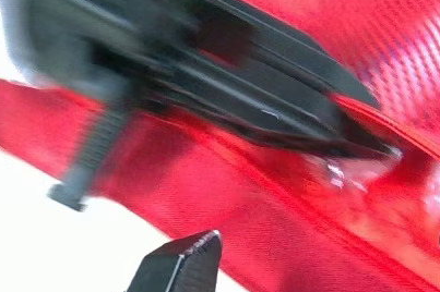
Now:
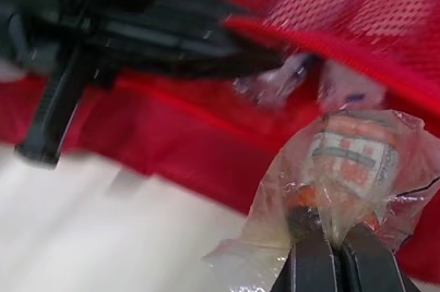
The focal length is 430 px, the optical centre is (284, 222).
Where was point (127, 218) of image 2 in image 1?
hidden
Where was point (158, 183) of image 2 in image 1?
hidden
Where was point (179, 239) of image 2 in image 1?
out of view
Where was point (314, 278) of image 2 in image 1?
on the gripper
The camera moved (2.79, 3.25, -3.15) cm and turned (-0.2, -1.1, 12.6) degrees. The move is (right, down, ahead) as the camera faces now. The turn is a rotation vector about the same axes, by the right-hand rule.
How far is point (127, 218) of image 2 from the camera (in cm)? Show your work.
Same point in image 1: hidden, so can't triangulate
Depth by eye ≈ 19.1 cm
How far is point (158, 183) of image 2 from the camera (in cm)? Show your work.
Same point in image 1: hidden, so can't triangulate
Depth by eye ≈ 19.9 cm
